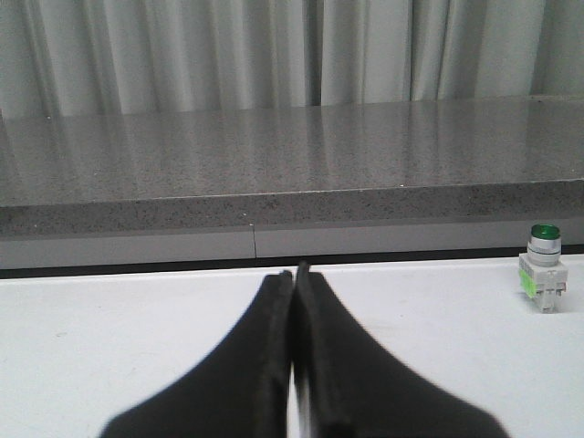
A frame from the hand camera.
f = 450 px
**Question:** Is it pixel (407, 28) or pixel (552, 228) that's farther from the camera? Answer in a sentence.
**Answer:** Of pixel (407, 28) and pixel (552, 228), the more distant from the viewpoint is pixel (407, 28).

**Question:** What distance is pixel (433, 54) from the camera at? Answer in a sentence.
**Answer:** Pixel (433, 54) lies at roughly 105.4 cm from the camera.

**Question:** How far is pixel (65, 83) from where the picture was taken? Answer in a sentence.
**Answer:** The z-distance from the camera to pixel (65, 83) is 106.9 cm.

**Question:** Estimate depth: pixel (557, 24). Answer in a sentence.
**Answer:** The camera sees pixel (557, 24) at a depth of 108.1 cm.

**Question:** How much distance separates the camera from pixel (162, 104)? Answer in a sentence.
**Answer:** Pixel (162, 104) is at a depth of 112.2 cm.

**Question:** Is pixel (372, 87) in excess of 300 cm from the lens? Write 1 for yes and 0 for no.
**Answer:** 0

